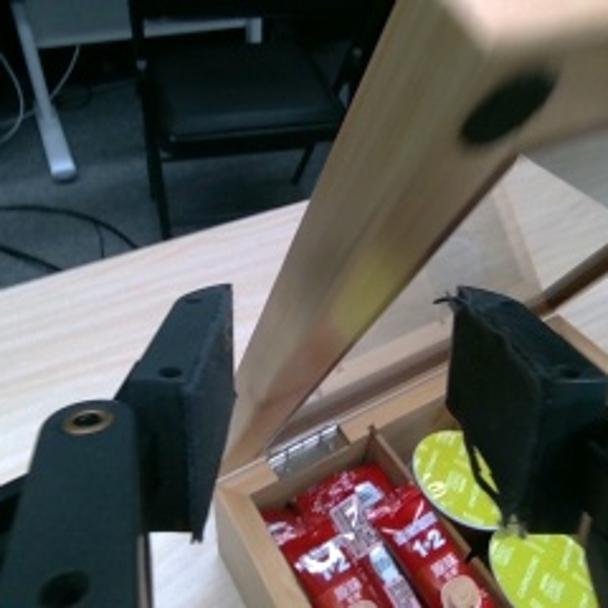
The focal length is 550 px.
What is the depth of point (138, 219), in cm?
153.8
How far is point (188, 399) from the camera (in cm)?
7.4
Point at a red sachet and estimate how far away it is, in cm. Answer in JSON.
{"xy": [404, 520], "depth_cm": 23.5}
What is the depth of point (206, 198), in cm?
162.9
